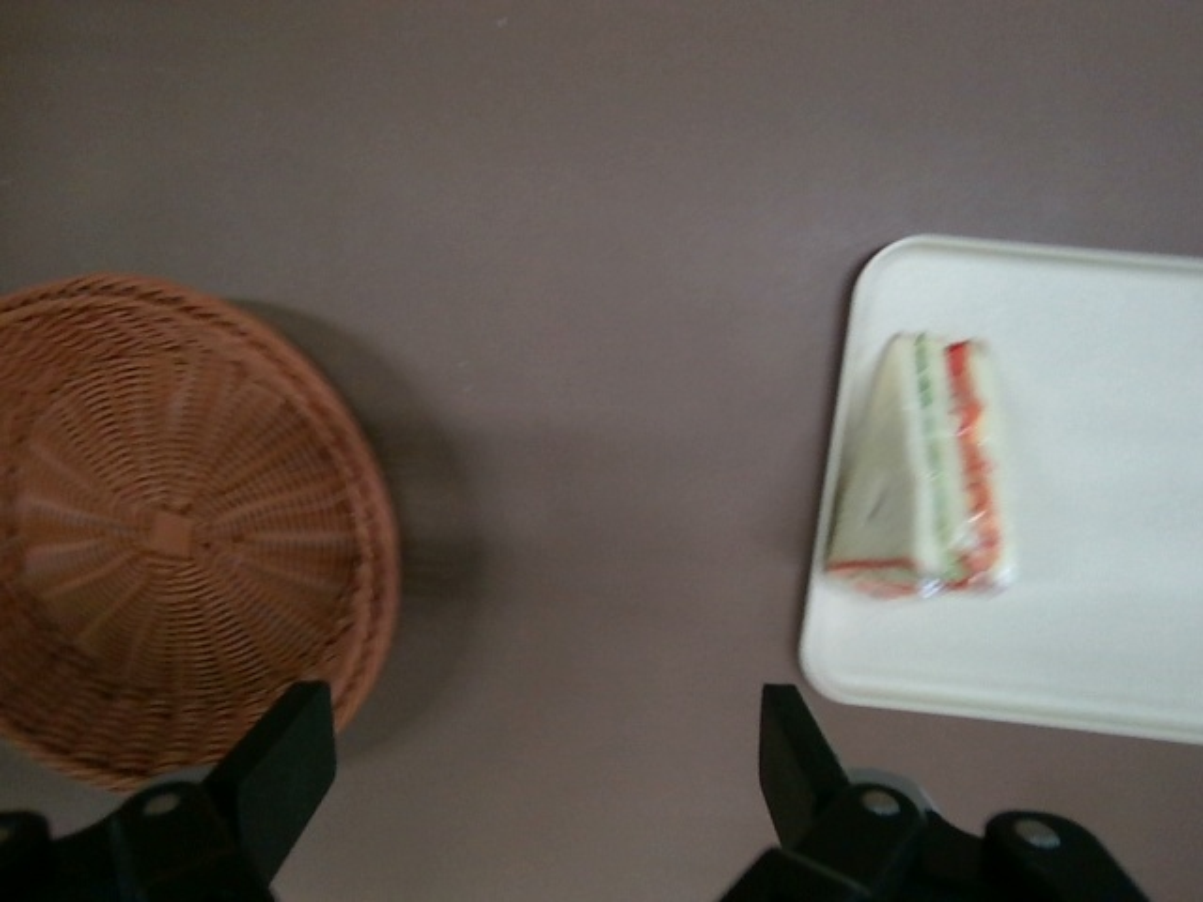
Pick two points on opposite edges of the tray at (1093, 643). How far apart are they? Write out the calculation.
True span: about 27.1 cm
Edge pixels: (999, 719), (1041, 247)
Span in the image = sqrt((1041 - 999)^2 + (719 - 247)^2) = 474 px
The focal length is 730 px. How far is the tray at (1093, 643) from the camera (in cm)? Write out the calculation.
Depth = focal length * true span / span in the image = 730 * 27.1 / 474 = 41.7 cm
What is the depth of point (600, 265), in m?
0.406
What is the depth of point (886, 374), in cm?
39.4
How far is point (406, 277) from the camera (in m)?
0.413
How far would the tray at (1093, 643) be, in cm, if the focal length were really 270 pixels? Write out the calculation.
Depth = focal length * true span / span in the image = 270 * 27.1 / 474 = 15.4 cm
